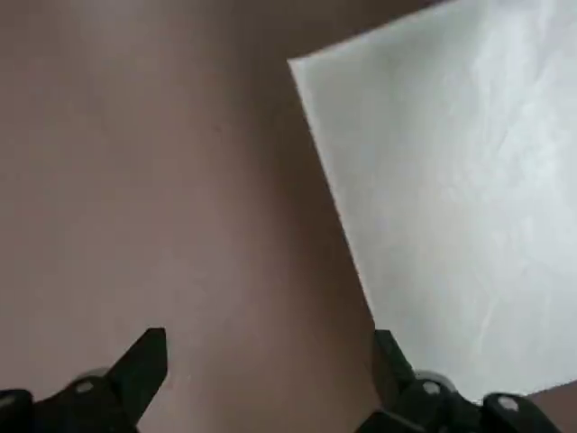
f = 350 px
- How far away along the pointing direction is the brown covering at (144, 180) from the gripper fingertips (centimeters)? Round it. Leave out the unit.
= 26
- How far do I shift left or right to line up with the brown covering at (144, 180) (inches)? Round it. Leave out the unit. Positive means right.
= -7
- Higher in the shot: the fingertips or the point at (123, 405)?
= the fingertips
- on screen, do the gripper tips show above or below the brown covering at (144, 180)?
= below
